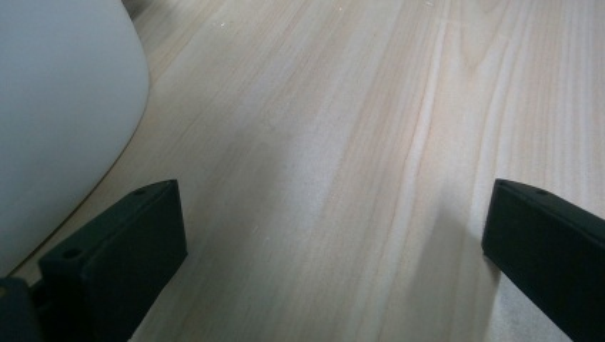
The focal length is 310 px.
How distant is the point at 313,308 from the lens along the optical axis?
0.286 ft

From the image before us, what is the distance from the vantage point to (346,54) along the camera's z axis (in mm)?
134

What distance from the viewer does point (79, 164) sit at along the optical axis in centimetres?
9.2

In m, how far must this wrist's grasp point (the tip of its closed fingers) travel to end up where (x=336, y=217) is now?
0.015

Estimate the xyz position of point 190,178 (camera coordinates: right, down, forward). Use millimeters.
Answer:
(-38, 3, 106)

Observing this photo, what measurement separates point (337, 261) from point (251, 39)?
0.103 m

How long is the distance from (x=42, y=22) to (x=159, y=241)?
0.055m

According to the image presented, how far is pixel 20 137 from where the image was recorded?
75mm

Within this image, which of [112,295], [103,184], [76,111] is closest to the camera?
[112,295]

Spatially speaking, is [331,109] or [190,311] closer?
[190,311]

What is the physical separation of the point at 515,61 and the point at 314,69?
88 mm

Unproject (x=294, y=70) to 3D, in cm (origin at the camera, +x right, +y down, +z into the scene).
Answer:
(-0.3, -4.2, 13.0)

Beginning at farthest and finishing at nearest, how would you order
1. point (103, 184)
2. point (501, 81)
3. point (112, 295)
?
point (501, 81), point (103, 184), point (112, 295)

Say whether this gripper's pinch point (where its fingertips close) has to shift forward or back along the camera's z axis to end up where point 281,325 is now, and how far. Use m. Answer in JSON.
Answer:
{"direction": "back", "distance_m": 0.027}

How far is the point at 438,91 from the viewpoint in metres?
0.125

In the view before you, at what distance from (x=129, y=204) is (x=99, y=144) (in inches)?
1.71

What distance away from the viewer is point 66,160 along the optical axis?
8.8 centimetres

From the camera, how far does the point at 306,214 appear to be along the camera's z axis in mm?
100

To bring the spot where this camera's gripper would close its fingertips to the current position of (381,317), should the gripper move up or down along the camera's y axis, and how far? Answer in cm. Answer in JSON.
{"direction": "down", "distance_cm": 3.5}

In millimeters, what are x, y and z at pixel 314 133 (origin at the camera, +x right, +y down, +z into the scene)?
(5, -14, 115)

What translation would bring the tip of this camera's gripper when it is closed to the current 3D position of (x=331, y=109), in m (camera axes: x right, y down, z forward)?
(0.001, -0.031, 0.008)

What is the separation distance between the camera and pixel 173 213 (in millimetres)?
73

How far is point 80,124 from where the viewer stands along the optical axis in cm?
8.7

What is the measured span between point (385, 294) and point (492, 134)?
74mm

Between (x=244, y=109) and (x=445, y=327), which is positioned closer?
(x=445, y=327)

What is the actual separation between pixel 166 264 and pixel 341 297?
4.9cm
